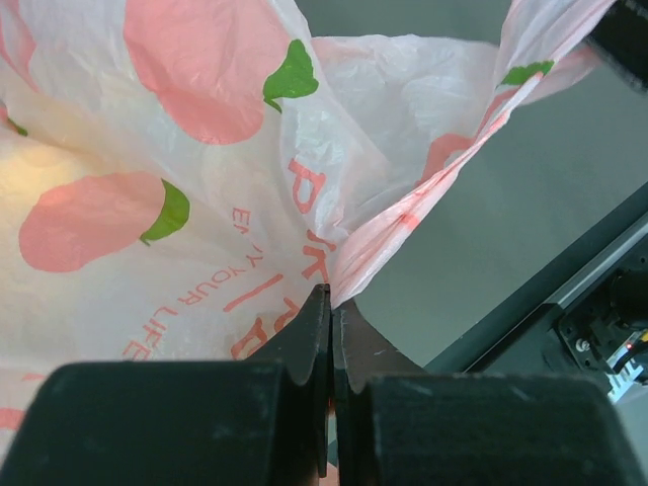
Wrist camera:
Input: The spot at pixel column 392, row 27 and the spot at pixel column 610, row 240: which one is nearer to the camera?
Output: spot at pixel column 392, row 27
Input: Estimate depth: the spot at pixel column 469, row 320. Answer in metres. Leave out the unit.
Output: 0.391
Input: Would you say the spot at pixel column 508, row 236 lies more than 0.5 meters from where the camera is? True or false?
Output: false
